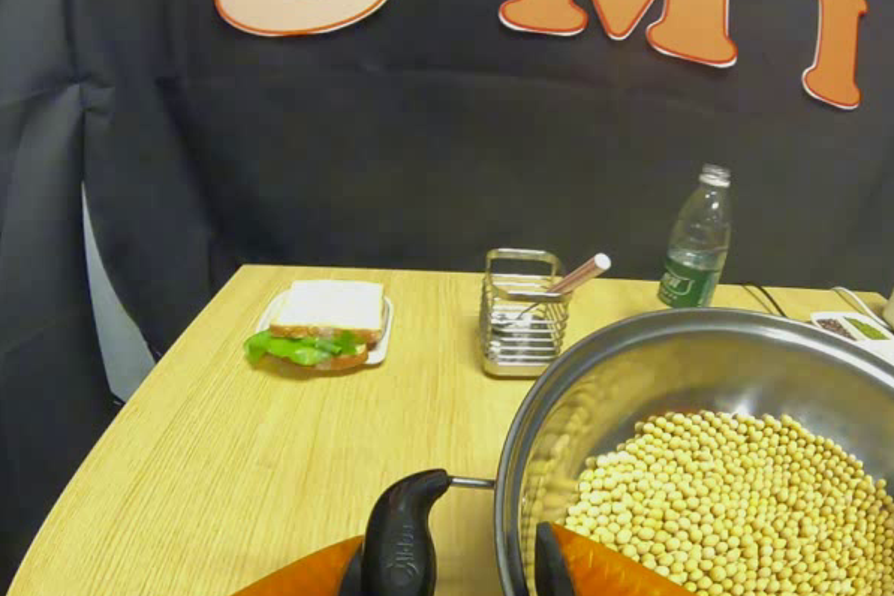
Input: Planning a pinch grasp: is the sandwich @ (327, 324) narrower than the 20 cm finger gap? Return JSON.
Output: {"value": true}
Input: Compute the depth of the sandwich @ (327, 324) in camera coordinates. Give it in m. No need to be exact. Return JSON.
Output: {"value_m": 0.43}
